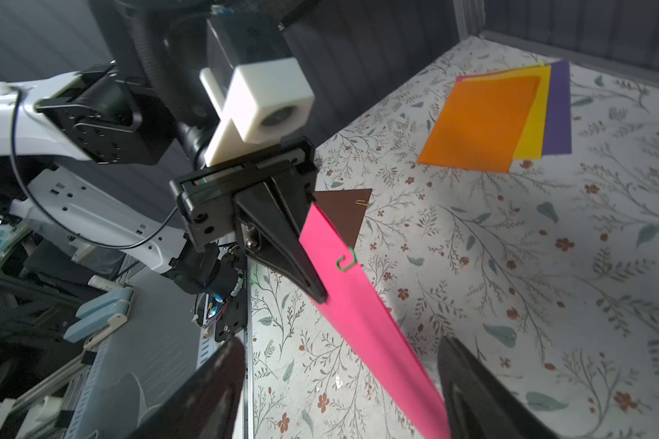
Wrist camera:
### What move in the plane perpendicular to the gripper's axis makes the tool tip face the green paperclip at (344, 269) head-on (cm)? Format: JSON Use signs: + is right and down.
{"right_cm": -0.1, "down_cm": -0.2}

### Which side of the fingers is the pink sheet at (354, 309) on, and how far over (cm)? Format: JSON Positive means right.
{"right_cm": 0.5}

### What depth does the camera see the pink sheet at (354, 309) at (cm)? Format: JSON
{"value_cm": 14.4}

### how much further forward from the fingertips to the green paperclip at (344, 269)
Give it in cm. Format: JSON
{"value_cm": 4.1}

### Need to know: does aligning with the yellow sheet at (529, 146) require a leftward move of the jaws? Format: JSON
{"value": false}

